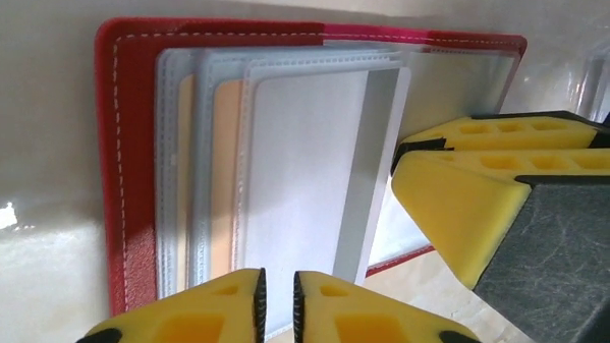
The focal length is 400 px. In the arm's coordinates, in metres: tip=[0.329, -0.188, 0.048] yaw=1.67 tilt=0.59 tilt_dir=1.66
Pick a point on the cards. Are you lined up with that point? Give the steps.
Cards: at (305, 171)
Where the gripper would land: (228, 228)
Gap right in the image: about 0.027 m
Gap up in the image: about 0.010 m
Image right, in the arm's axes = (cos(yaw), sin(yaw)) = (cos(1.67), sin(1.67)) = (-0.099, 0.995)
Image up, in the arm's axes = (-sin(yaw), cos(yaw)) = (-0.995, -0.099)
Move = gap right * image right + gap up * image up = 0.027 * (-0.099, 0.995) + 0.010 * (-0.995, -0.099) = (-0.013, 0.026) m
Target = tip + move = (0.329, -0.188) + (-0.013, 0.026) = (0.316, -0.162) m
Distance to move = sqrt((-0.013)^2 + 0.026^2) = 0.029 m
Lined up (within 0.02 m)? 0.029 >= 0.02, so no
